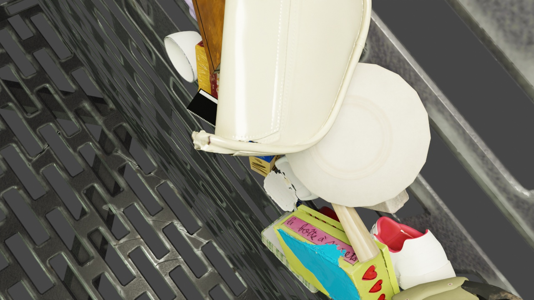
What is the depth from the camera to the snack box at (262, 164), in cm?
81.4
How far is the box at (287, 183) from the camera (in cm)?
77.1
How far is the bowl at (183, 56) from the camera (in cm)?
88.3
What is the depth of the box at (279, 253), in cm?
99.0
